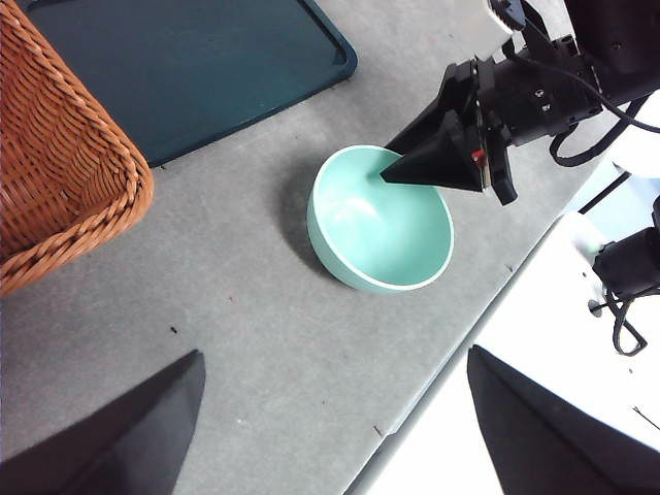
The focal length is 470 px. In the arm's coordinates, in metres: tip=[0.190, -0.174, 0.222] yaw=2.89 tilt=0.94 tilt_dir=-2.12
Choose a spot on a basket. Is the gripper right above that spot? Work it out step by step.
Basket: at (52, 165)
Spot straight below the gripper: (216, 452)
Error right in the image ~ -0.127 m
Error up in the image ~ 0.158 m
Image right, in the arm's axes = (cos(yaw), sin(yaw)) = (cos(2.89), sin(2.89)) = (-0.969, 0.249)
Image up, in the arm's axes = (-sin(yaw), cos(yaw)) = (-0.249, -0.969)
Move = error right * image right + error up * image up = -0.127 * (-0.969, 0.249) + 0.158 * (-0.249, -0.969) = (0.084, -0.185) m
New position = tip + move = (0.190, -0.174) + (0.084, -0.185) = (0.274, -0.359) m
Distance to move = sqrt(0.084**2 + (-0.185)**2) = 0.203 m
Lined up (within 0.02 m)? 0.203 >= 0.02, so no
